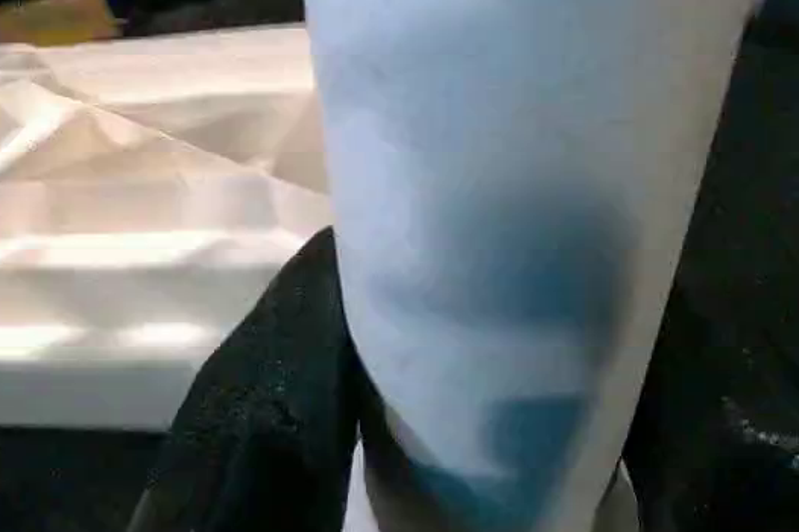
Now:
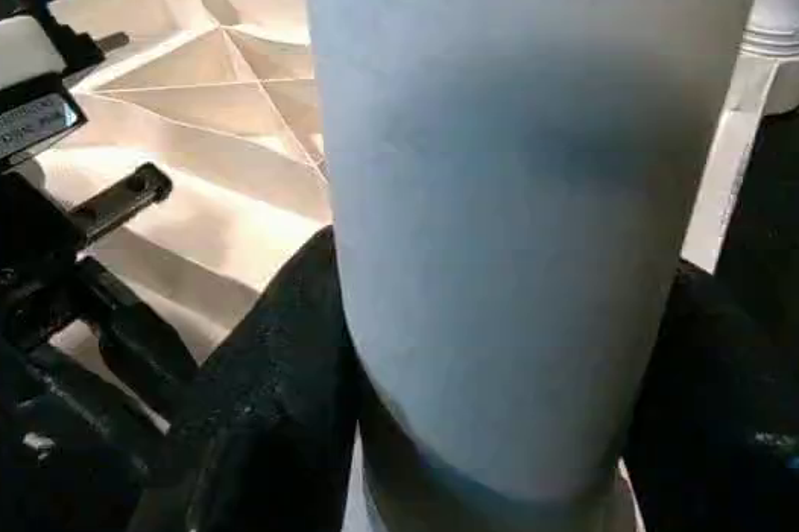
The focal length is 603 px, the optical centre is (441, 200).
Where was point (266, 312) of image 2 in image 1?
on the gripper
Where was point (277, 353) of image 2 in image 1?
on the gripper
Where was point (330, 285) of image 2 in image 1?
on the gripper
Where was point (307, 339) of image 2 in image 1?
on the gripper
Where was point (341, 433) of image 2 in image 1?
on the gripper
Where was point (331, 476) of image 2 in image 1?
on the gripper
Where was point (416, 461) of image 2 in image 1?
on the gripper
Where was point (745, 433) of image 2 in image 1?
on the gripper
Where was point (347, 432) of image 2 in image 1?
on the gripper
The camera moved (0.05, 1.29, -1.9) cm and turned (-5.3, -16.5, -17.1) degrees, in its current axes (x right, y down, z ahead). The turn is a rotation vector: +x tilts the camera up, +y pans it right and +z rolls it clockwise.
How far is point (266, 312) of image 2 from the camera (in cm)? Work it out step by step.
Match in image 1: it moves with the camera, so can't triangulate
Depth ≈ 7.3 cm
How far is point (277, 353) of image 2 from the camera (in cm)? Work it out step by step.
Match in image 1: it moves with the camera, so can't triangulate
Depth ≈ 6.7 cm
